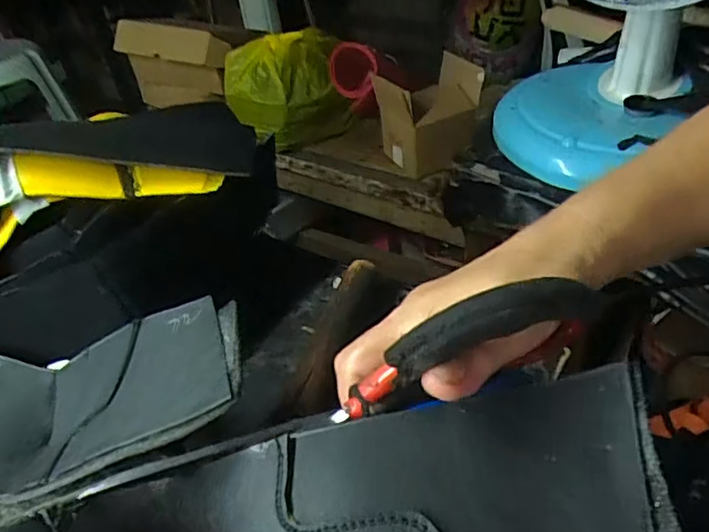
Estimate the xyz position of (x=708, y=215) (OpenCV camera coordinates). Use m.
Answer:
(0.166, -0.024, 0.266)

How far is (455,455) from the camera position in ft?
0.643

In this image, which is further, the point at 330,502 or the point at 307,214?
the point at 307,214

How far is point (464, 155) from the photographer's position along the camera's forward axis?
745mm

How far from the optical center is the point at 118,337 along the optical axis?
33.9 centimetres

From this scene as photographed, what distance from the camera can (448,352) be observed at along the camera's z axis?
189 millimetres

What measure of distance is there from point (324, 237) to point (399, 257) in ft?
0.653

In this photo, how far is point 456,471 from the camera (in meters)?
0.194

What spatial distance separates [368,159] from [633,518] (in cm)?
96.2

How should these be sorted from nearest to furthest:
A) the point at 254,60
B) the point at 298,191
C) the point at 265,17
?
1. the point at 254,60
2. the point at 298,191
3. the point at 265,17

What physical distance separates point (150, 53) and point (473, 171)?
88.9 centimetres

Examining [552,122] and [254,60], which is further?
[254,60]

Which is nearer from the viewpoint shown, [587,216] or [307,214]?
[587,216]

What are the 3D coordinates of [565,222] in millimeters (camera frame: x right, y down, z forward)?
(94, -19, 254)

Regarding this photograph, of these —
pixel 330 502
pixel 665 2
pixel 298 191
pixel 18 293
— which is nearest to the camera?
pixel 330 502

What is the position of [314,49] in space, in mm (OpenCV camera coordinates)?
(-80, -437, 1150)

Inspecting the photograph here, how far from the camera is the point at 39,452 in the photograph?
0.340 meters

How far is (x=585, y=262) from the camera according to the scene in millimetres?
243

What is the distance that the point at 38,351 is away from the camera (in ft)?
1.216

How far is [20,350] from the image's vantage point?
0.371 m

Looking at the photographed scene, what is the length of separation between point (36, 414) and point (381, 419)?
26.3 centimetres

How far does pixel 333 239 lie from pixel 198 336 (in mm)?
1047

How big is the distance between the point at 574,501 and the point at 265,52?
1045mm
